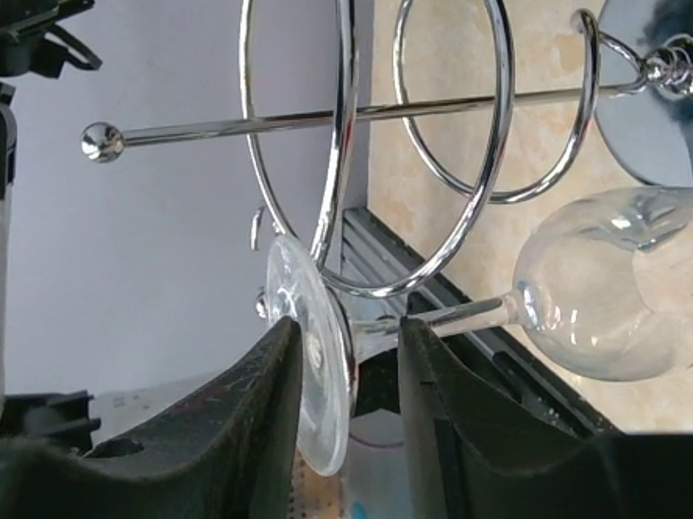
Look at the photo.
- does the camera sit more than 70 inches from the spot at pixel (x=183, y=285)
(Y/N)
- N
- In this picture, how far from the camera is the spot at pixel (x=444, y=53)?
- about 556 millimeters
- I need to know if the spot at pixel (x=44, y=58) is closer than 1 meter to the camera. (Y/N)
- Y
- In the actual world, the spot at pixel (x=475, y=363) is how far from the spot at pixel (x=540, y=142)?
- about 229 millimeters
